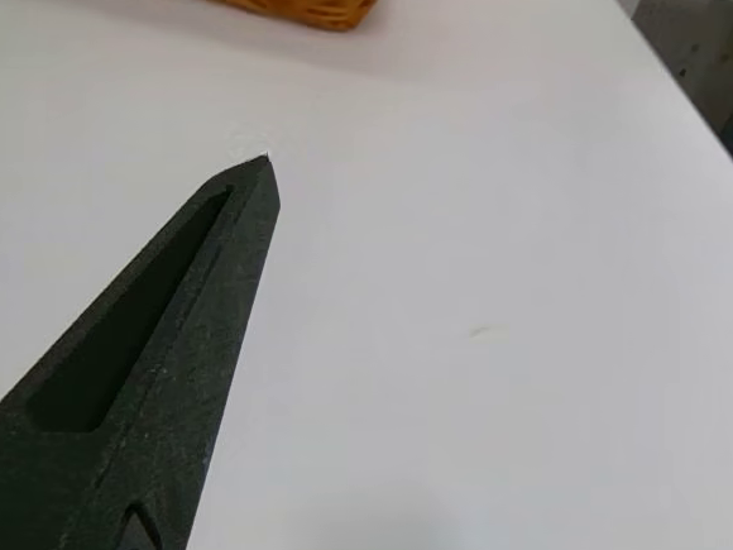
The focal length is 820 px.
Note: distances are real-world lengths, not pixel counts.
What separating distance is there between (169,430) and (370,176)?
0.282 meters

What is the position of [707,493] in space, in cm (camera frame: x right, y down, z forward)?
(11.7, 7.6, 27.1)

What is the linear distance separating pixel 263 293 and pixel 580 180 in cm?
18.4

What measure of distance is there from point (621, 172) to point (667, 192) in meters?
0.027

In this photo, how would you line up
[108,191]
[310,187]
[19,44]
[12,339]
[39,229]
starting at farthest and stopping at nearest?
[19,44]
[310,187]
[108,191]
[39,229]
[12,339]

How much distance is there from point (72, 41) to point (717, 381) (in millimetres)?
313

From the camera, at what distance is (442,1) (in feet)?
1.720

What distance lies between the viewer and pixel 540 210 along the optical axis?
374 mm

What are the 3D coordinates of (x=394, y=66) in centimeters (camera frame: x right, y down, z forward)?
(1.6, -11.3, 44.1)

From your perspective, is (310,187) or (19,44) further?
(19,44)

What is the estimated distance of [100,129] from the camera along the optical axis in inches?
13.49

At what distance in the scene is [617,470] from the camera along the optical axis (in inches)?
10.64

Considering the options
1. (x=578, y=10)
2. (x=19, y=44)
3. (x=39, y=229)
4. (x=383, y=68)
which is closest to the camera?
(x=39, y=229)

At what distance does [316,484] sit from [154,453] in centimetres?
16.6

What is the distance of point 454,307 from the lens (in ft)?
1.023

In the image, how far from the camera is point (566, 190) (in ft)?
1.288

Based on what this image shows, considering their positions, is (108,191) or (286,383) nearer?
(286,383)

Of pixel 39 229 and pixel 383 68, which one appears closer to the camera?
pixel 39 229

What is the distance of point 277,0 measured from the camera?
1.426ft

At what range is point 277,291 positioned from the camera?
29.9cm

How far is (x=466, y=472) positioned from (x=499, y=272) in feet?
0.329

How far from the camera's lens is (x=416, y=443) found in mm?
263

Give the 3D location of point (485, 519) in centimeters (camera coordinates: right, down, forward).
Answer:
(3.6, 7.3, 24.7)
